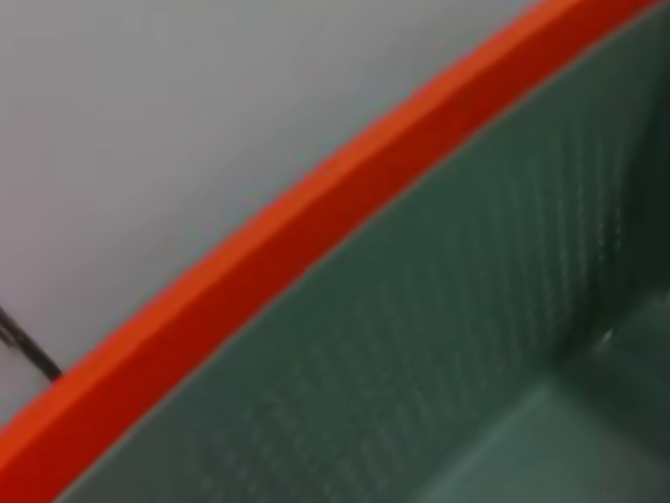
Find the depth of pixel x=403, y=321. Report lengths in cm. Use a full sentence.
Relative to the camera, pixel x=403, y=321 sits at a depth of 27 cm.
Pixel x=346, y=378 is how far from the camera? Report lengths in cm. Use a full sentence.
In this image, the depth of pixel x=346, y=378 is roughly 26 cm.
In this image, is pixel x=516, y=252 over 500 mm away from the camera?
No
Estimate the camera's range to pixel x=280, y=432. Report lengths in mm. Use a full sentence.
Pixel x=280, y=432 sits 255 mm from the camera.
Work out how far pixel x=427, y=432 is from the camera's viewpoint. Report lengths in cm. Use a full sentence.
Along the camera's viewing axis, pixel x=427, y=432 is 32 cm out.
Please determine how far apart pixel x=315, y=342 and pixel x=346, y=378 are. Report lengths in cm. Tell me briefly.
Straight-line distance, pixel x=315, y=342 to pixel x=346, y=378: 3 cm.
